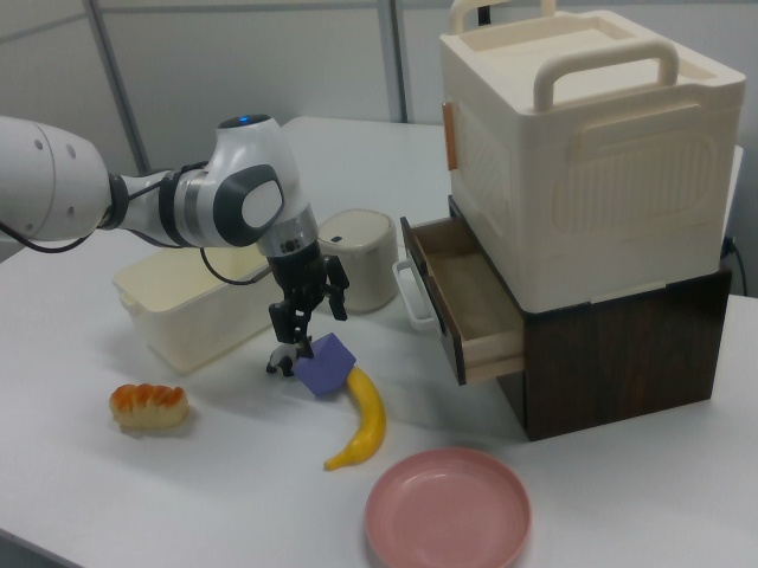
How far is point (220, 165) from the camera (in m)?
0.840
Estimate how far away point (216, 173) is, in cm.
83.3
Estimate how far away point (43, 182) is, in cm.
61.0
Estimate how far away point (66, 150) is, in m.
0.634
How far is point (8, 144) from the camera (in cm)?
59.1
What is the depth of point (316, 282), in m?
1.021
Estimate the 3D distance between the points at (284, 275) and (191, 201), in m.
0.186
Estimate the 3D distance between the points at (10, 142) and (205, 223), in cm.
26.0
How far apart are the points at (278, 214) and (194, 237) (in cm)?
11.5
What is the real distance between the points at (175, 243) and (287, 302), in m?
0.175
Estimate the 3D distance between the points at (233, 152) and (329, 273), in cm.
28.0
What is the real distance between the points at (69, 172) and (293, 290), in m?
0.401
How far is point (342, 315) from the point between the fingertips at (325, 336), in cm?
4.5
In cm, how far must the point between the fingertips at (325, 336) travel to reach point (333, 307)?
4.9
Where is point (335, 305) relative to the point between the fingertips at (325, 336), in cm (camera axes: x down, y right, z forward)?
-4.5, 1.5, 1.6
